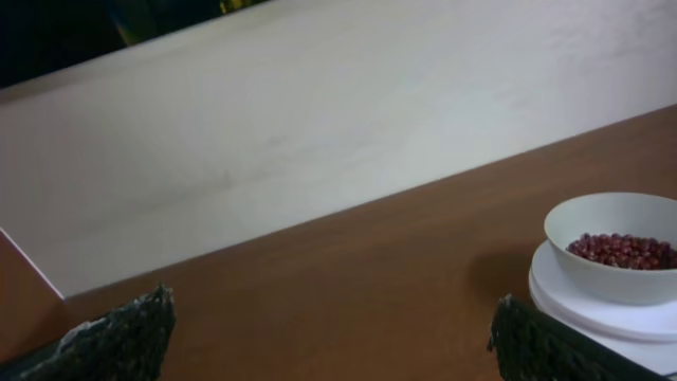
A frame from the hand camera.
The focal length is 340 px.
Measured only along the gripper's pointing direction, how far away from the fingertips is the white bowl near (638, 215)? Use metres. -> approx. 0.218 metres
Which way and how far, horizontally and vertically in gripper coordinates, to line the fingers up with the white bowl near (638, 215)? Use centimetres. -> right 29.2 centimetres, down 9.5 centimetres
